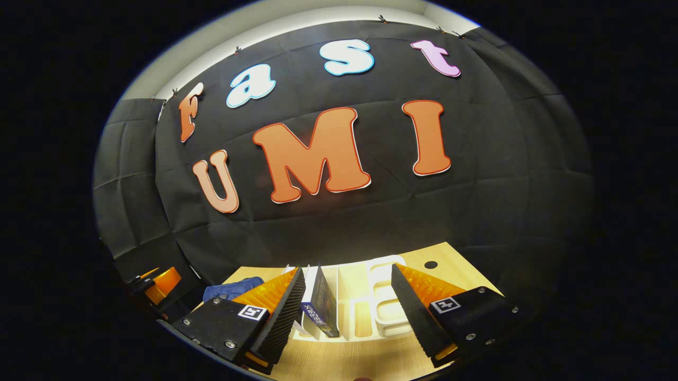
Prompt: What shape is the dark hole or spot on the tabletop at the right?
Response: It looks round, like a slightly flattened circle.

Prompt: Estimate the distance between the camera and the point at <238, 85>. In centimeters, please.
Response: 45.2 centimetres

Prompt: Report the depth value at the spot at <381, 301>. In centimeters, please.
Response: 30.3 centimetres

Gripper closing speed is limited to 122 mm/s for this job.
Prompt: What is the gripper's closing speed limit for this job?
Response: The gripper's closing speed is limited to 122 mm/s.

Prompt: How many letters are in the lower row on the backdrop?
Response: Three letters.

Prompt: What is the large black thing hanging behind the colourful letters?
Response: A black cloth backdrop.

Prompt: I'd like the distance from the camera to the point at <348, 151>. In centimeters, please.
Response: 53.5 centimetres

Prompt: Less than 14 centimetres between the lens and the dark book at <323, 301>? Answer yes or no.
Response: no

